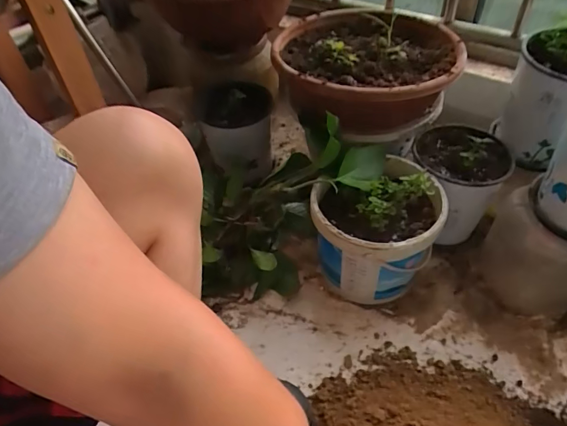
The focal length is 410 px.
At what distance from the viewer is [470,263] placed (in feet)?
2.470

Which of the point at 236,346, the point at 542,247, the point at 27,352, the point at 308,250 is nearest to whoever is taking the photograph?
the point at 27,352

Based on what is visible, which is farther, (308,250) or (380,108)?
(308,250)

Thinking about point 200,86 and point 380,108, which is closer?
point 380,108

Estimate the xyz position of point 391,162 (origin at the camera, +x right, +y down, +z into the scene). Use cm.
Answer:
(18.5, -8.6, 70.7)

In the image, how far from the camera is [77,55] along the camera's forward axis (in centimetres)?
68.9

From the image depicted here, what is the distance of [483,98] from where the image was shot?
853 millimetres

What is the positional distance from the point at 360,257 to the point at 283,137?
0.557 meters

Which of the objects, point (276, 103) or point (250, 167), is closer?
point (250, 167)

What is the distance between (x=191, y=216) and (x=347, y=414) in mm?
365

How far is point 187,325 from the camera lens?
240 millimetres

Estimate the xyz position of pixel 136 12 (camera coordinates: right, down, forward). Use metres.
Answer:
(-0.362, -0.492, 1.021)

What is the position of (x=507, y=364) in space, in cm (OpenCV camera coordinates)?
(34.4, 23.2, 62.9)

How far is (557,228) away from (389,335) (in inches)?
11.59

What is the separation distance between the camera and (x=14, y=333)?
0.667ft

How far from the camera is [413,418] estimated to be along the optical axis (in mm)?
534

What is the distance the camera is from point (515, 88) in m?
0.679

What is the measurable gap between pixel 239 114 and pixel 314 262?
0.330m

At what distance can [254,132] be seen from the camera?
2.671 ft

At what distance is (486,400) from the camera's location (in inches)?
22.69

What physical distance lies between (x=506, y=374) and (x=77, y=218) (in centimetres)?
64.6

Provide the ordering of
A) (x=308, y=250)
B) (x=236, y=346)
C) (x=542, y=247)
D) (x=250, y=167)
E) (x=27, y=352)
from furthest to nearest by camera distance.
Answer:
1. (x=250, y=167)
2. (x=308, y=250)
3. (x=542, y=247)
4. (x=236, y=346)
5. (x=27, y=352)

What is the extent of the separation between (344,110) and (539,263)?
398mm
